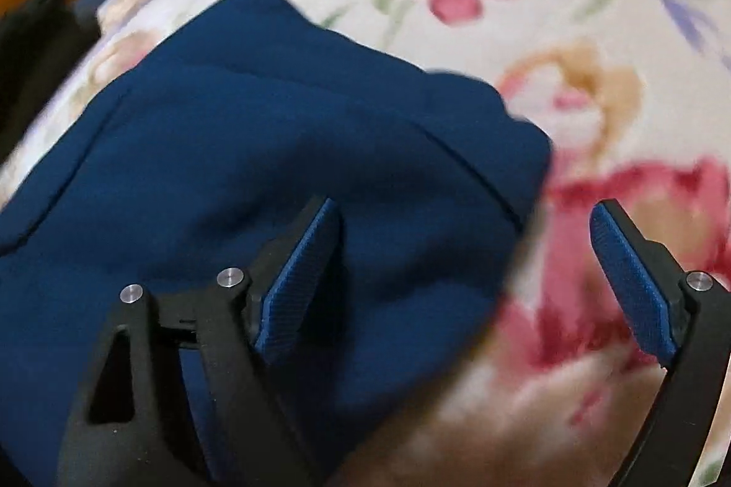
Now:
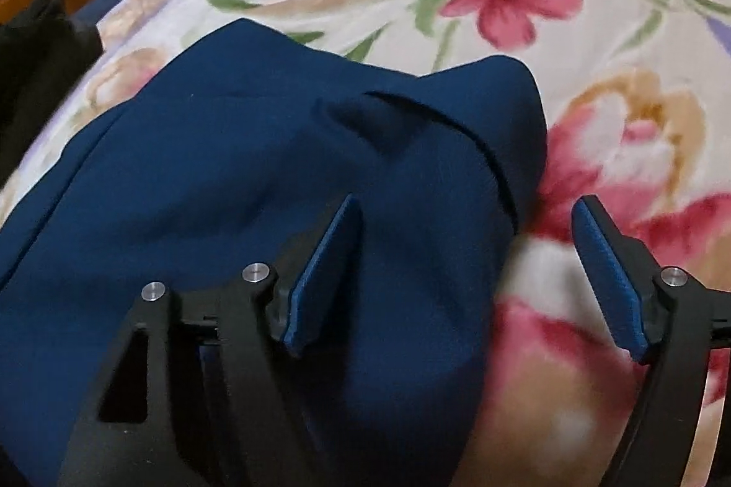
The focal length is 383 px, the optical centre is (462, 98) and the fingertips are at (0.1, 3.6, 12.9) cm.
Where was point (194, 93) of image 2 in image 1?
[193, 68]
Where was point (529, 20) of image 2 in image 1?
out of view
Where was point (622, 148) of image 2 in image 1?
[550, 114]
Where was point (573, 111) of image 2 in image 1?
[508, 80]
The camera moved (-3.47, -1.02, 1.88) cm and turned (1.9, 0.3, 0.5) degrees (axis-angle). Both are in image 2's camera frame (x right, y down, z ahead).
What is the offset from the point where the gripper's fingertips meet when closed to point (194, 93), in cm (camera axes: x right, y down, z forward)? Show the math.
Match in image 1: (193, 68)
Lens distortion: too large to triangulate
Depth by eye: about 17.3 cm
Right of the camera: about -14.7 cm
Down from the camera: about -0.3 cm
From the fingertips = (right, down, depth) - fingertips = (-14.7, -0.3, 17.3) - (0.1, 3.6, 12.9) = (-14.8, -3.9, 4.4) cm
Between the fingers? no
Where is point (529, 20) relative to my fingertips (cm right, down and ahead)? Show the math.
Match in image 1: out of view, so can't triangulate
Depth by eye: about 25.3 cm
Right of the camera: about 4.6 cm
Down from the camera: about -5.3 cm
From the fingertips = (right, down, depth) - fingertips = (4.6, -5.3, 25.3) - (0.1, 3.6, 12.9) = (4.5, -8.9, 12.4) cm
Between the fingers? no
